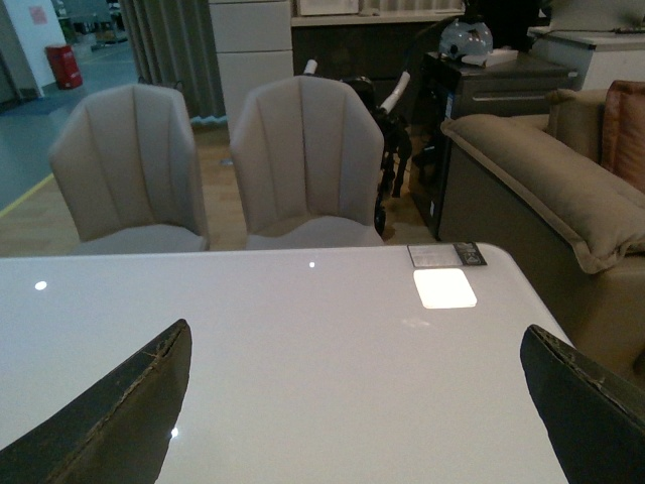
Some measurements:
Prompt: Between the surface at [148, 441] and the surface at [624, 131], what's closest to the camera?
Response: the surface at [148, 441]

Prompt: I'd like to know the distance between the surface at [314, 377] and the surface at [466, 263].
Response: 0.379 m

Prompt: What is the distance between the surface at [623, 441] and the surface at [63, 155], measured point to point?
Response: 1.355 m

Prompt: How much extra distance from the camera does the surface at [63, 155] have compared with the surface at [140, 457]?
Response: 1.055 m

